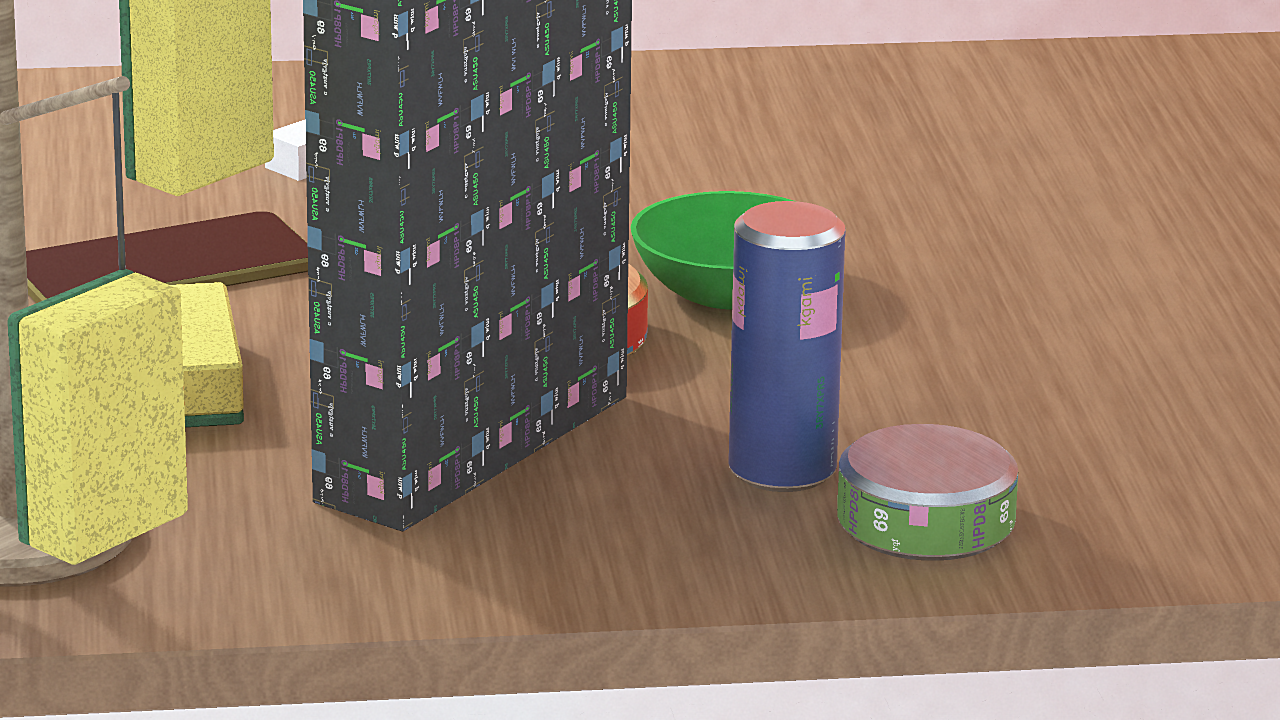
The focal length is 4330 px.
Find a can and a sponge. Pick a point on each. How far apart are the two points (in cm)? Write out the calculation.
Can: at (927, 492), depth: about 202.3 cm
Sponge: at (98, 415), depth: about 183.2 cm
Offset across the image: about 36.5 cm
Depth offset = 202.3 - 183.2 = 19.1 cm
Total distance = sqrt(offset across the image^2 + depth offset^2) = sqrt(36.5^2 + 19.1^2) = 41.2 cm
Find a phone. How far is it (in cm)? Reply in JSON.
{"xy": [176, 255], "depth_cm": 233.9}
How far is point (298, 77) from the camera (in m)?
2.613
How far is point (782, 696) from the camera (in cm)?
340.8
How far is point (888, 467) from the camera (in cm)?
204.7
